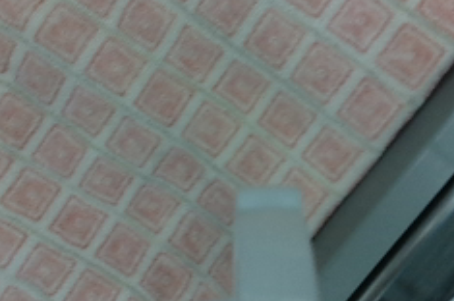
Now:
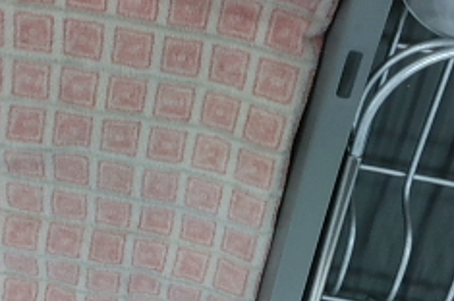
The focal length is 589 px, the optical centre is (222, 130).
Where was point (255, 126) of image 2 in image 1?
[437, 0]
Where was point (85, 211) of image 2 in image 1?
[160, 38]
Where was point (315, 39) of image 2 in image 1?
out of view
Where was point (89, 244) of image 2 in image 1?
[143, 84]
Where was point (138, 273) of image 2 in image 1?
[184, 148]
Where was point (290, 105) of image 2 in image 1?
out of view
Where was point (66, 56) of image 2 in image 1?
out of view
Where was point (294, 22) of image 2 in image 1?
out of view
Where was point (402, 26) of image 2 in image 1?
out of view
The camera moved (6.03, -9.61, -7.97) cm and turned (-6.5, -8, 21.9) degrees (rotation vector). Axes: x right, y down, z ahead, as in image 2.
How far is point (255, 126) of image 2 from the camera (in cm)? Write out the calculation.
Match in image 1: (437, 0)
Lens distortion: small
Without the rotation = (437, 0) rotated by (6.5, 8, -21.9) degrees = (459, -176)
Parallax in y = -176 - 126 = -302 px
Pixels from centre = -176 - 130 = -306 px
Depth = (focal length * move down - pixels from centre * move ahead) / parallax = (589 * (-9.61) - (-306) * (-7.97)) / (-302) = (-5660.29 - 2438.82) / (-302) = -8099.11 / (-302) = 26.8 cm
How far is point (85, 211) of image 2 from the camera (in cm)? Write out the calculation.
Match in image 1: (160, 38)
Lens distortion: small
Without the rotation = (160, 38) rotated by (6.5, 8, -21.9) degrees = (197, -14)
Parallax in y = -14 - 211 = -225 px
Pixels from centre = -14 - 130 = -144 px
Depth = (focal length * move down - pixels from centre * move ahead) / parallax = (589 * (-9.61) - (-144) * (-7.97)) / (-225) = (-5660.29 - 1147.68) / (-225) = -6807.97 / (-225) = 30.3 cm
